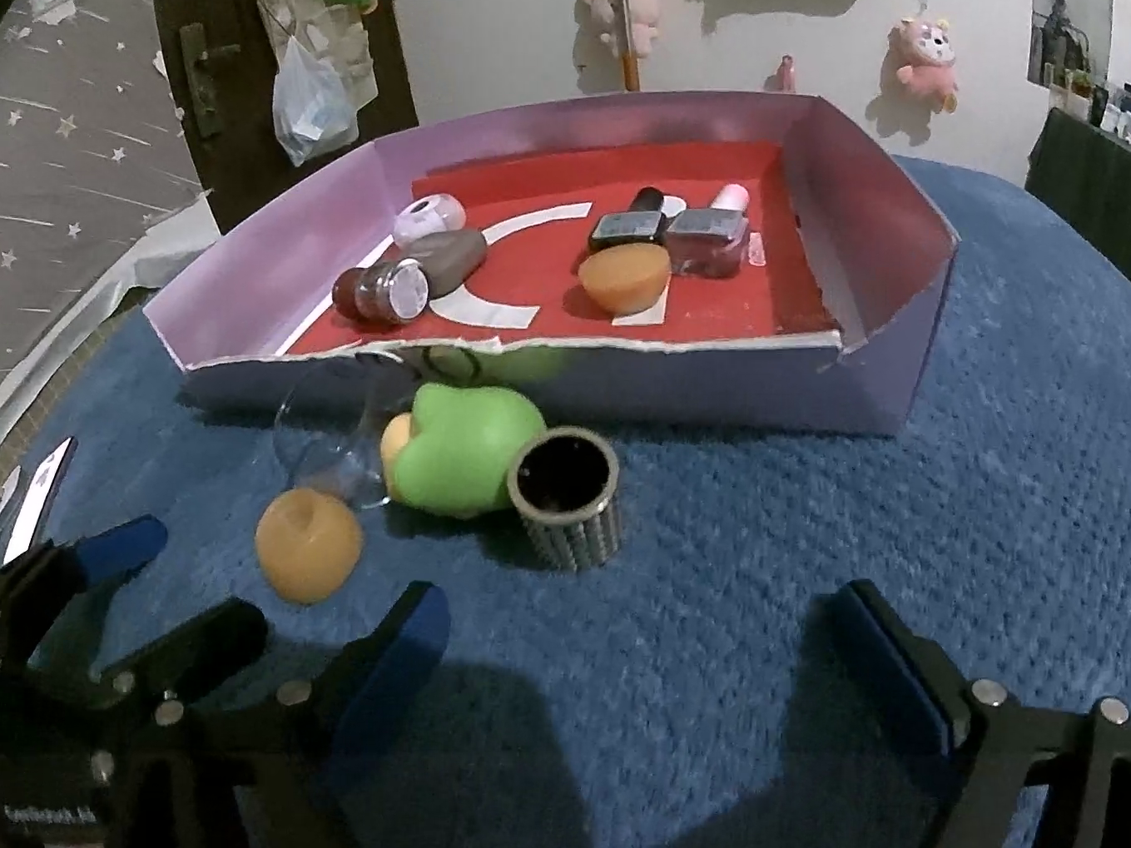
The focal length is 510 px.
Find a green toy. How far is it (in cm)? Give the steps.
Location: (471, 433)
Edge pixels: (447, 515), (488, 387)
Span in the image = sqrt((488 - 447)^2 + (515 - 387)^2) = 134 px
True span ≈ 3.5 cm
Depth = focal length * true span / span in the image = 510 * 3.5 / 134 = 13.3 cm
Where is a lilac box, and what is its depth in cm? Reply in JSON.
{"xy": [878, 245], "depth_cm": 16.0}
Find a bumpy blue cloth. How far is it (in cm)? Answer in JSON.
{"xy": [637, 752], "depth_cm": 9.6}
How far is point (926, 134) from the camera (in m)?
1.021
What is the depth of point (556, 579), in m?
0.128
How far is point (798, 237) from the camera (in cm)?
23.5
